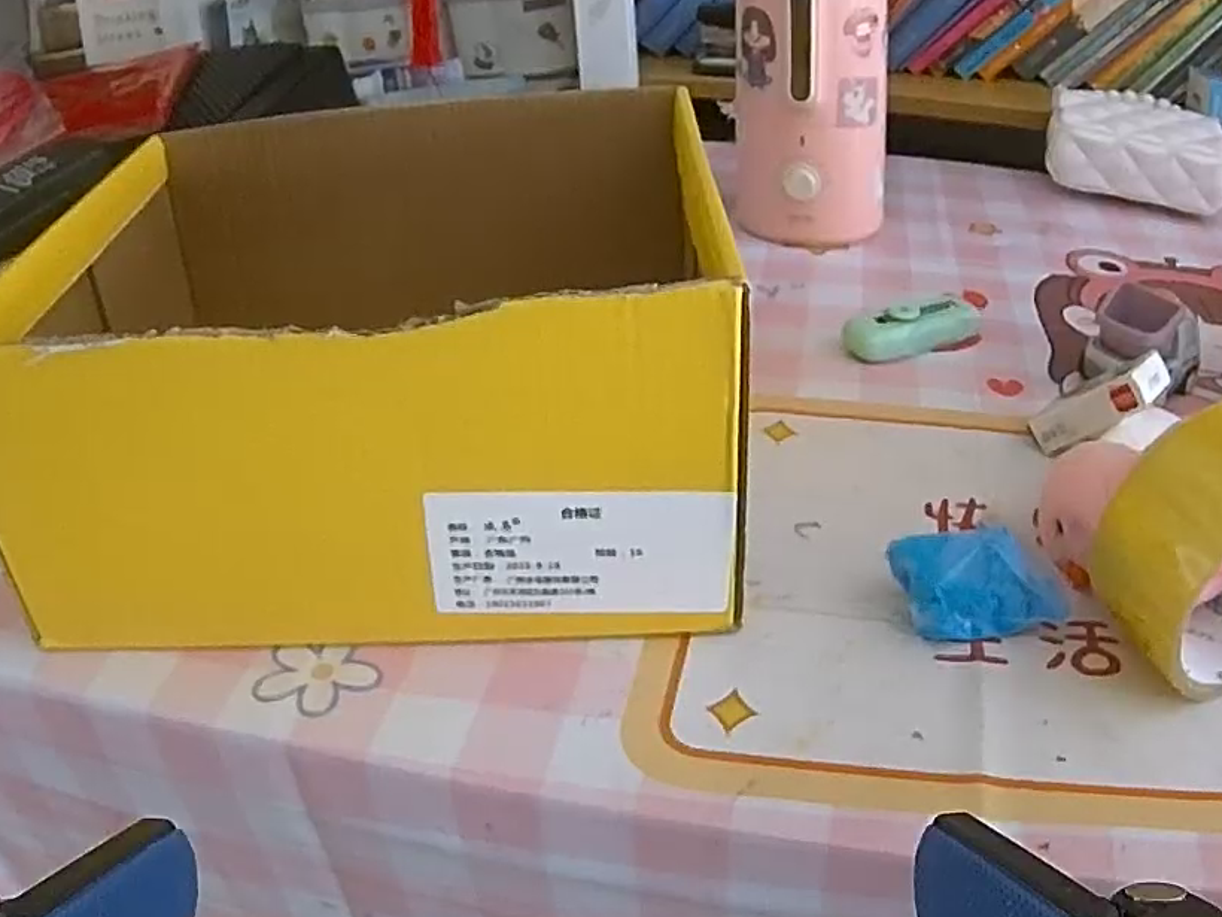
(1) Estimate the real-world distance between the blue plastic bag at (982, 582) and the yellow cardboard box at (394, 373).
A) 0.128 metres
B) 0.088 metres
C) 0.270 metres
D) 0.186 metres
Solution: D)
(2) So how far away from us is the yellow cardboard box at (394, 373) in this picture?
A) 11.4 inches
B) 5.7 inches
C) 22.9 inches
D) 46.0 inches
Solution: A)
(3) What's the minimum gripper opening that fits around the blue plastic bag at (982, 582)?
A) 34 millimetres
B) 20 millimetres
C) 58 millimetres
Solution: A)
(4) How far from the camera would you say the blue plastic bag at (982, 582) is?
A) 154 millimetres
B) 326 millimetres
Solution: B)
